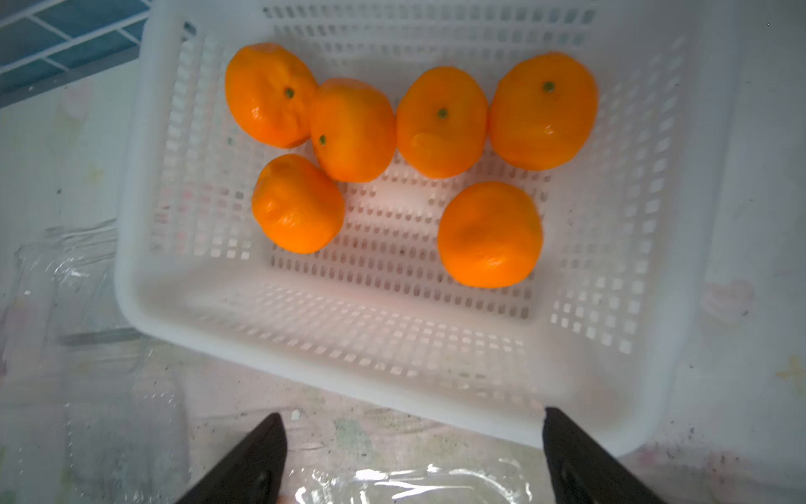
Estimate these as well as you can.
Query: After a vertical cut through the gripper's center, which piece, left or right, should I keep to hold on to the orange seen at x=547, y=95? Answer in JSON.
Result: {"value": "right"}
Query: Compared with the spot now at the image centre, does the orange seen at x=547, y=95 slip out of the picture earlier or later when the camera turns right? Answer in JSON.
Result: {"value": "later"}
